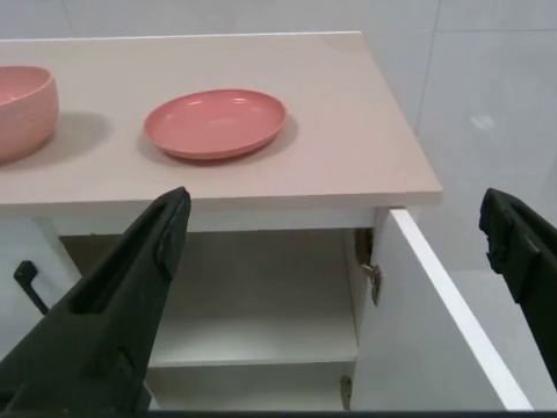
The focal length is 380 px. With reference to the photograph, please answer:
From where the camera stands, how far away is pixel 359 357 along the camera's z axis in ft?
1.906

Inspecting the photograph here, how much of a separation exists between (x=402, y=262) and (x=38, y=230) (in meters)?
0.375

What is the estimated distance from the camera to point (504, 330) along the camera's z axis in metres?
1.004

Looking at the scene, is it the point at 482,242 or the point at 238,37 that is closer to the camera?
the point at 238,37

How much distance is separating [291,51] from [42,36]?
56.5 centimetres

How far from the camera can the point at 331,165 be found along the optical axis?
398mm

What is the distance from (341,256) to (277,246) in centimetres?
13.2

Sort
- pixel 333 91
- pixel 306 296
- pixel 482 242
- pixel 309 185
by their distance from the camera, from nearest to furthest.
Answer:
pixel 309 185, pixel 333 91, pixel 306 296, pixel 482 242

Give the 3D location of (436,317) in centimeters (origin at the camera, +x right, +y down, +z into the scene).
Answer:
(13.0, 9.0, 30.0)

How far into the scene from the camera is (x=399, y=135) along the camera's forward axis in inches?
17.21

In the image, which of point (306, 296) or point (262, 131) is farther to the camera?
point (306, 296)

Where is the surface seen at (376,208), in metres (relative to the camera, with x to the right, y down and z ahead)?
(0.100, 0.000, 0.379)

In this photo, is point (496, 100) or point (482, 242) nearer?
point (496, 100)

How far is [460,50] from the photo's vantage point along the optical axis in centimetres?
80.4

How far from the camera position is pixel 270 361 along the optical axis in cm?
61.5

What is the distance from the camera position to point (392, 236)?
14.58 inches

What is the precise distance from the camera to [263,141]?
0.414 meters

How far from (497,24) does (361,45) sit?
1.075 feet

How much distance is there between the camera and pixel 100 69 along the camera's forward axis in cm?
65.6

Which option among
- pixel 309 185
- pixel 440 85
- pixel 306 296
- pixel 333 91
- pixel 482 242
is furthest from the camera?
pixel 482 242

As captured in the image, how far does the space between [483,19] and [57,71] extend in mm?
822

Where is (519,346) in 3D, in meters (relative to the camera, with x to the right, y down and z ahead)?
(0.653, 0.374, 0.965)

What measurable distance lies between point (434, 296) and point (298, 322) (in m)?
0.385
